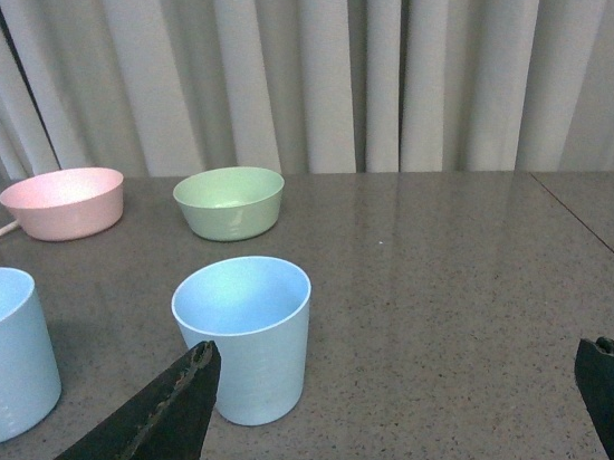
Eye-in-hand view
Test item: indicate whether the blue cup at (246, 305) is located left or right of the gripper. Format: JSON
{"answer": "left"}

I need the approach-axis distance from the fingertips to the green bowl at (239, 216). Answer in centimetres. Format: JSON
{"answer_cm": 32.9}

how much left or right till im lined up with the green bowl
Answer in centimetres. Format: JSON Count right as positive.
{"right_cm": -12.0}

Along the direction of approach, how far does the blue cup at (246, 305) lie ahead of the tips? Answer in centimetres. Format: JSON
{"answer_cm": 15.7}

